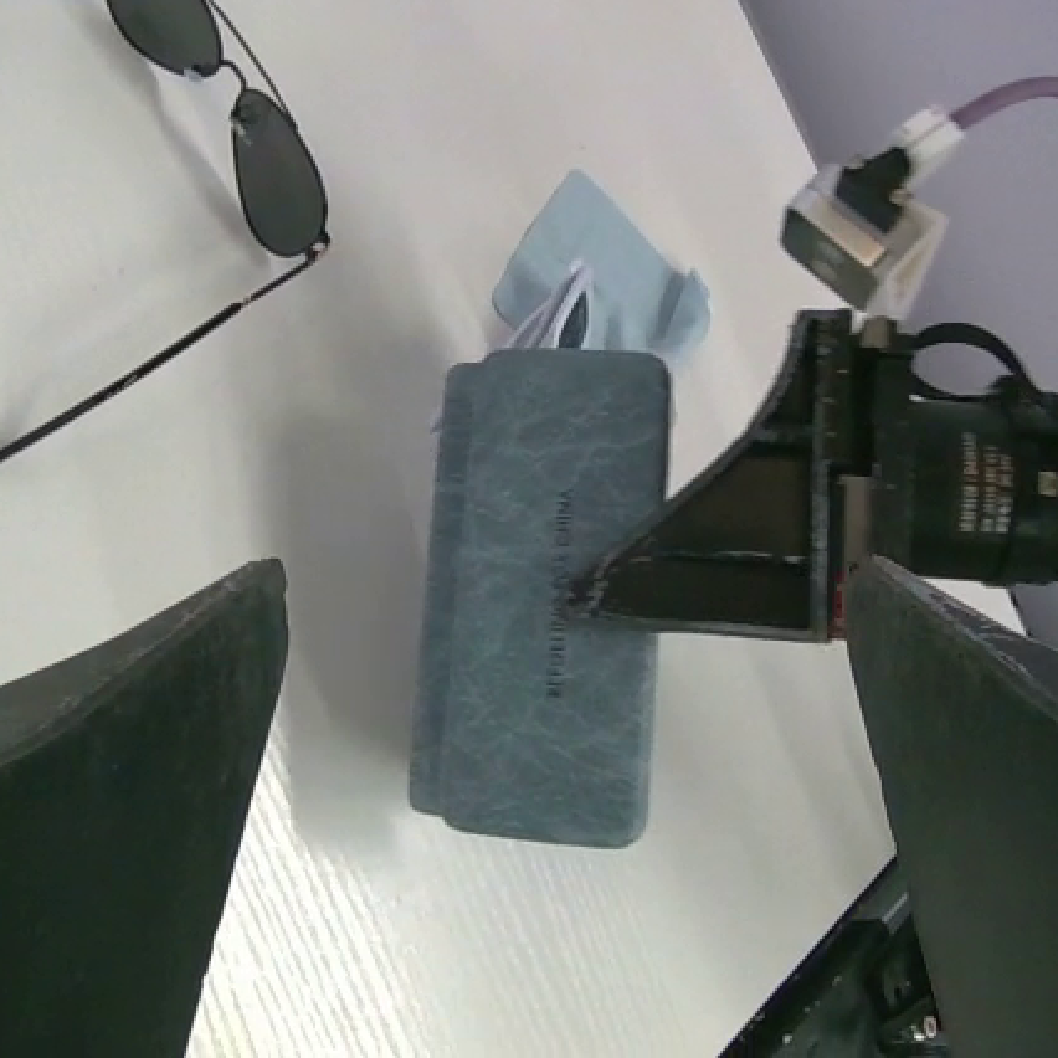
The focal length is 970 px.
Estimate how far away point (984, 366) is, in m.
0.781
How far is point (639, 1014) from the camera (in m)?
0.399
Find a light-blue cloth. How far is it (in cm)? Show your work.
Pixel: (649, 306)
Edges: (527, 233), (672, 361)
Apparent size = √((672 - 527)² + (361 - 233)²) = 193 px
True size ≈ 10.9 cm
Distance = focal length · true size / apparent size = 970 · 10.9 / 193 = 54.8 cm
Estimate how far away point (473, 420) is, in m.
0.328
